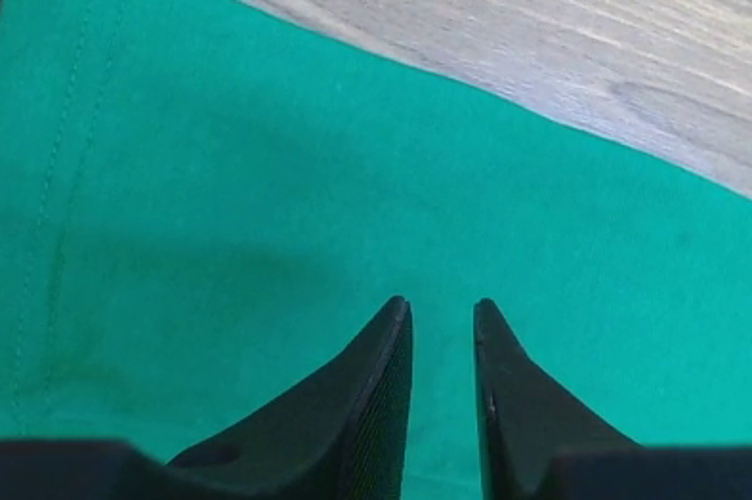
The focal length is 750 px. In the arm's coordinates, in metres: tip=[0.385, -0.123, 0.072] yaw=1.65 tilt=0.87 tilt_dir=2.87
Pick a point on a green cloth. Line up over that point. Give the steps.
Green cloth: pixel (208, 184)
Going straight down, the gripper lands at: (368, 279)
Gap right in the image ≈ -0.039 m
Gap up in the image ≈ 0.025 m
Image right, in the arm's axes = (cos(yaw), sin(yaw)) = (cos(1.65), sin(1.65)) = (-0.079, 0.997)
Image up, in the arm's axes = (-sin(yaw), cos(yaw)) = (-0.997, -0.079)
Move = gap right × image right + gap up × image up = -0.039 × (-0.079, 0.997) + 0.025 × (-0.997, -0.079) = (-0.022, -0.041) m
Target = tip + move = (0.385, -0.123) + (-0.022, -0.041) = (0.363, -0.164) m
Length of the move = √((-0.022)² + (-0.041)²) = 0.047 m
Already lined up (within 0.02 m)? 0.047 ≥ 0.02, so no
